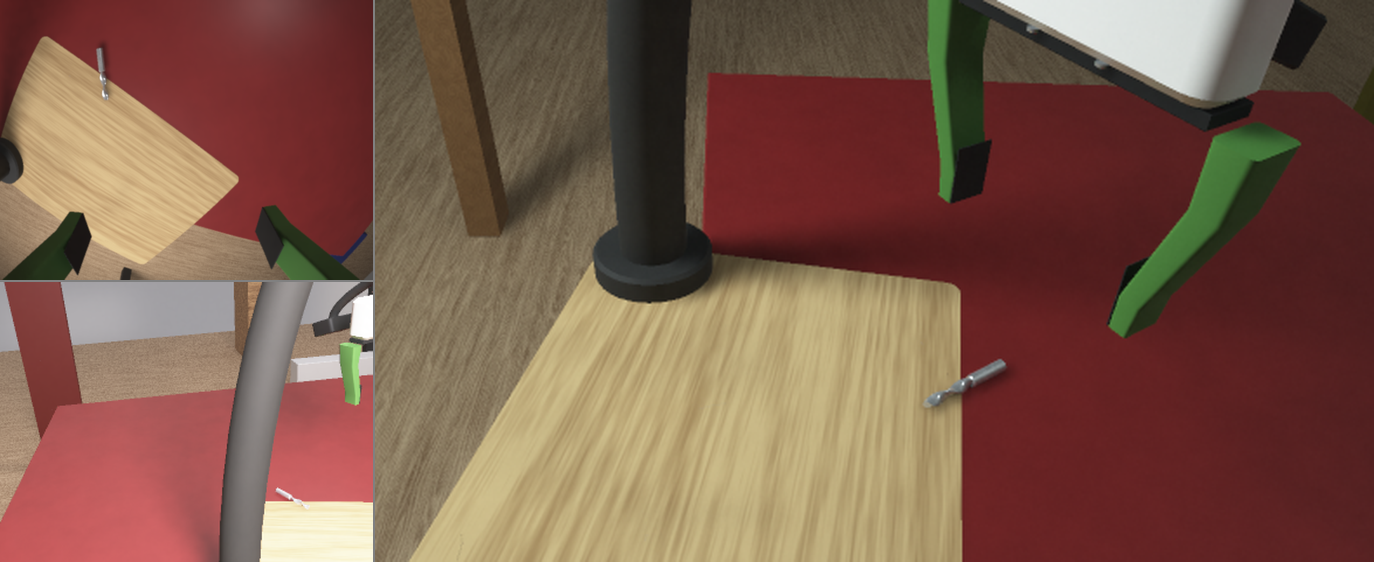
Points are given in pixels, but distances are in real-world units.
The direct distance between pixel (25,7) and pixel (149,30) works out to 21.2 cm.
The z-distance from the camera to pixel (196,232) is 120.1 cm.
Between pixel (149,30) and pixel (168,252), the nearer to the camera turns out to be pixel (149,30).
